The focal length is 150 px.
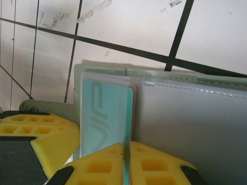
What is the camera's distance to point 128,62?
103 millimetres

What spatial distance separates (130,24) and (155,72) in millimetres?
38

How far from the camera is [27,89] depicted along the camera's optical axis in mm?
237

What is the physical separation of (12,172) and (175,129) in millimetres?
112

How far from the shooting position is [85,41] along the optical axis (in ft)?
0.438

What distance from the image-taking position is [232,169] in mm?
62

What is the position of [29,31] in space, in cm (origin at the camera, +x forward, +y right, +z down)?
(21.7, -13.5, -9.0)

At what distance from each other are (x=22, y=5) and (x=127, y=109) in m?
0.254

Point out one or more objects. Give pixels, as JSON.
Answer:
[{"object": "clear sleeve", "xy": [185, 127]}]

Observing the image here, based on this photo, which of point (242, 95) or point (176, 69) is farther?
point (176, 69)

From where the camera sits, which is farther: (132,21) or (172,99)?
(132,21)

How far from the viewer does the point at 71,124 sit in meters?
0.133

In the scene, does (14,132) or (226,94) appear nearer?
(226,94)

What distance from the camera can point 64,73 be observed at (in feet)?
0.524

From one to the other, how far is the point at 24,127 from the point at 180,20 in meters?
0.131

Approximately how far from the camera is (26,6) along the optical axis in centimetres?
22.2

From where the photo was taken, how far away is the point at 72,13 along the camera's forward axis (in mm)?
144

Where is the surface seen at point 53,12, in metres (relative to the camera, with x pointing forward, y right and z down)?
(0.169, -0.078, -0.092)
